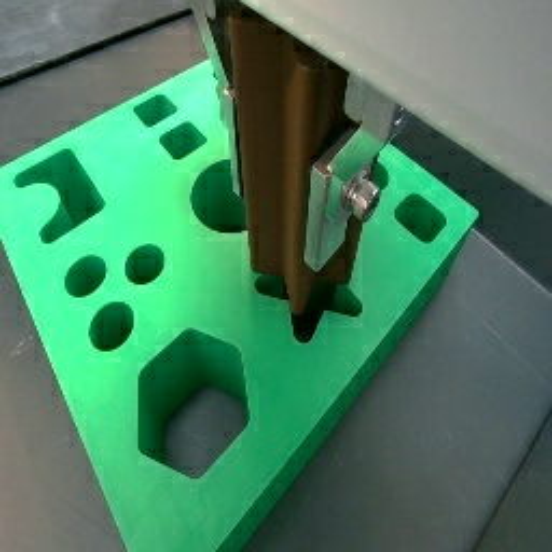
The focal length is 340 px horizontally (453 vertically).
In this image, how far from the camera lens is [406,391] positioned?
0.673ft

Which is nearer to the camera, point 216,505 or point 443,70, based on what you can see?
point 443,70

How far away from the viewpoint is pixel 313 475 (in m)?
0.182

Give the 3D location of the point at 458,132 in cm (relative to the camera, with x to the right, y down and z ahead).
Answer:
(3.9, -2.2, 6.9)

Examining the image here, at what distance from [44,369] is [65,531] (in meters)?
0.077

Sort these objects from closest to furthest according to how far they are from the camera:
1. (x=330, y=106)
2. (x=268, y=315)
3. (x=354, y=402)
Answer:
(x=330, y=106), (x=268, y=315), (x=354, y=402)

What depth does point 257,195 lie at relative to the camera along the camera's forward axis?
139 mm

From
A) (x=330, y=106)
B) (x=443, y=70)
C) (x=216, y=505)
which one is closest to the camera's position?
(x=443, y=70)

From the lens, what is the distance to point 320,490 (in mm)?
179

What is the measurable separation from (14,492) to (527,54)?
0.804 feet

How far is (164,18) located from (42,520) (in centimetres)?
43.0

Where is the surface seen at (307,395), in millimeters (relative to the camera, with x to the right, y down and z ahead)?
(17, 41, 152)

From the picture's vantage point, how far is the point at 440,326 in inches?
8.93

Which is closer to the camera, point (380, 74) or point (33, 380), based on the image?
point (380, 74)

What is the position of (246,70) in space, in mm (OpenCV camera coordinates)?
(-7, -50, 109)

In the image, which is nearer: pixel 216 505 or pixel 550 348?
pixel 216 505

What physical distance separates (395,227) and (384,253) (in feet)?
0.060

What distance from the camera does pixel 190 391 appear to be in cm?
19.8

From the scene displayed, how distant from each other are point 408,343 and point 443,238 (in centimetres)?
5.6

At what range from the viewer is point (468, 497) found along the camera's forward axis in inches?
7.02

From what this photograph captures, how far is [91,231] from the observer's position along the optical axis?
196 mm

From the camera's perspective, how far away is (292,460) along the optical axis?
14.7 centimetres
